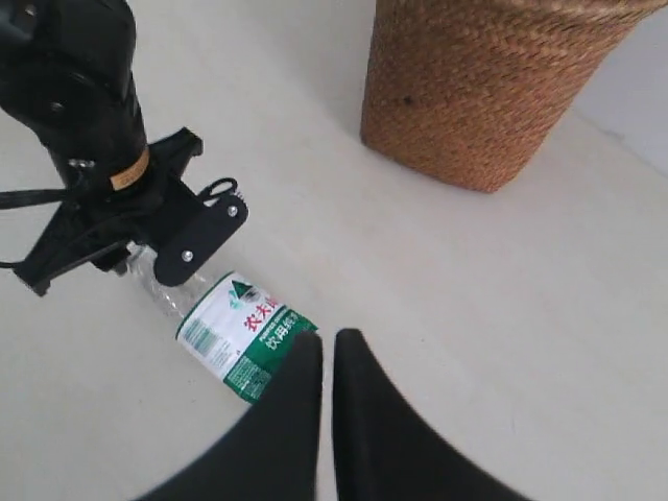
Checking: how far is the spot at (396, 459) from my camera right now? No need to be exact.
7 centimeters
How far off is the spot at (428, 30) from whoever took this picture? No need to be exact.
39 centimeters
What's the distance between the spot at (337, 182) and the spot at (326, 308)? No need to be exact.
14 centimeters
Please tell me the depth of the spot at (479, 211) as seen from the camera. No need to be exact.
53 centimeters
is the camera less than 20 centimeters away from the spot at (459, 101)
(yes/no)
no
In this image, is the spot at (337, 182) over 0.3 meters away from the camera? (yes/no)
yes
